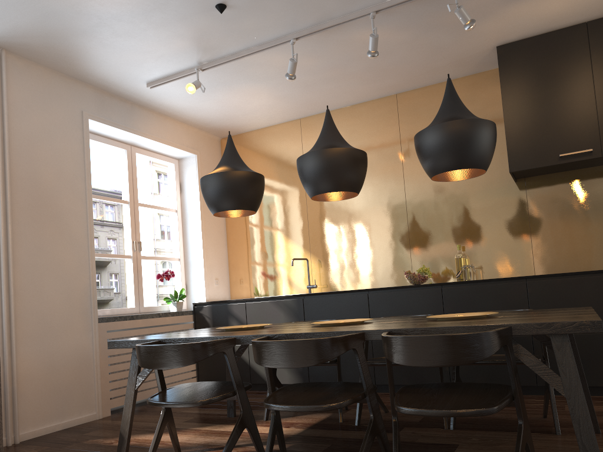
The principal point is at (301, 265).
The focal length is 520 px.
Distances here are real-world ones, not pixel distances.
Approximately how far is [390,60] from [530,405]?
293cm

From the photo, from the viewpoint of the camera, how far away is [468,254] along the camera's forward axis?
4.77 metres

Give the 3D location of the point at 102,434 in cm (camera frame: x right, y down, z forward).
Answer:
(-140, 119, 366)

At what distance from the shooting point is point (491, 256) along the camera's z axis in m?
4.68

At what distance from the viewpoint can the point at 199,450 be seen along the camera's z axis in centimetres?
304

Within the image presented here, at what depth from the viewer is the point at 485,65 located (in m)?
4.63

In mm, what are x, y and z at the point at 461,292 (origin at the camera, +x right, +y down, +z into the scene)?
(1262, 218, 4110)

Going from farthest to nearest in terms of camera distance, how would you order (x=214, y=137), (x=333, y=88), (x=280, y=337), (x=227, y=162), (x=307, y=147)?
1. (x=214, y=137)
2. (x=307, y=147)
3. (x=333, y=88)
4. (x=227, y=162)
5. (x=280, y=337)

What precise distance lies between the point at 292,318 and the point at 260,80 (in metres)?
2.15

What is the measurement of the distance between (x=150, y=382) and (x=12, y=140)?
231 cm

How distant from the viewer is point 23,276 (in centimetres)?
375

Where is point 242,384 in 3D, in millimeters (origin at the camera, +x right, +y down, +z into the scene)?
(-296, 599, 2609)

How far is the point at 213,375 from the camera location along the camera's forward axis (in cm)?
520

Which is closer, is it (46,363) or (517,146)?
(46,363)

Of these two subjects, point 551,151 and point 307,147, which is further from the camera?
point 307,147

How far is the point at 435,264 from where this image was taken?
16.1ft

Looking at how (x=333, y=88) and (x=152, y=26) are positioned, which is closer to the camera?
(x=152, y=26)

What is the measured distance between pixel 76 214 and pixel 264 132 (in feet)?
7.85

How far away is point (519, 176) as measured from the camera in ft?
14.8

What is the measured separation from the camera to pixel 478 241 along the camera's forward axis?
4.74m

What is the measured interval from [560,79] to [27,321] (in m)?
4.39

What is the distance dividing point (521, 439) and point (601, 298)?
2.16 metres

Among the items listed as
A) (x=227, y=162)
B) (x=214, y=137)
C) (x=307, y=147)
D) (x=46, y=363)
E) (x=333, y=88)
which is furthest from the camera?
(x=214, y=137)
